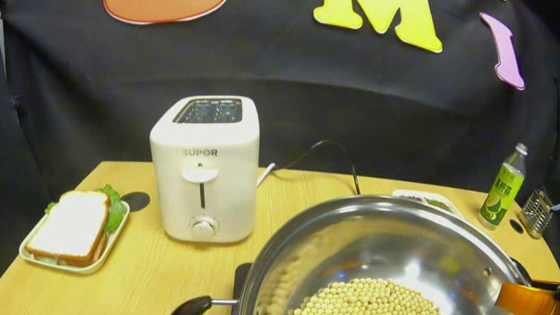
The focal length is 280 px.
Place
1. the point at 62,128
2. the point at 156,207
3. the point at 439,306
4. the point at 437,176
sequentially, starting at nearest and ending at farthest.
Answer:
the point at 439,306, the point at 156,207, the point at 62,128, the point at 437,176

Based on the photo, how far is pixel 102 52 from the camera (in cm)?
45.9

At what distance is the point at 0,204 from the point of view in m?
0.369

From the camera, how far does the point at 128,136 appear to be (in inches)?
21.78

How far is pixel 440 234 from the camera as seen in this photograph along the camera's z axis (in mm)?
239

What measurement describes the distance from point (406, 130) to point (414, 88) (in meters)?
0.128

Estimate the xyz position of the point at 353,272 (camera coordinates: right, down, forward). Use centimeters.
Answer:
(7.5, 11.6, 22.9)

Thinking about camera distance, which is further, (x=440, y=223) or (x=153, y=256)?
(x=153, y=256)

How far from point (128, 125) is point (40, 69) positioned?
0.295m

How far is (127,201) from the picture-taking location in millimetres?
384

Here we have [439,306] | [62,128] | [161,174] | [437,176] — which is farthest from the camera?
[437,176]

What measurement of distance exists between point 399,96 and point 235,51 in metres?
0.390

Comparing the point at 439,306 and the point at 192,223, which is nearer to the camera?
the point at 439,306

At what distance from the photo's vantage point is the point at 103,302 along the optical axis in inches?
7.89

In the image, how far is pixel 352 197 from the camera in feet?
0.786

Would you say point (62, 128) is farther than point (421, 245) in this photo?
Yes

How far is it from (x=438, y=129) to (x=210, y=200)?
0.659m

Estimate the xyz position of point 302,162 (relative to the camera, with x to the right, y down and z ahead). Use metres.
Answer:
(0.055, 0.011, 0.643)

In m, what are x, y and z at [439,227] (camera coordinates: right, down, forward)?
(0.171, 0.068, 0.240)

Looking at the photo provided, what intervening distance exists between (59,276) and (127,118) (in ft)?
1.397

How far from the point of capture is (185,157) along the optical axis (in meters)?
0.266

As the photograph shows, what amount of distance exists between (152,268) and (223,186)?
0.141 meters

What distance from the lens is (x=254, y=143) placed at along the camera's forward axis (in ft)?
0.957
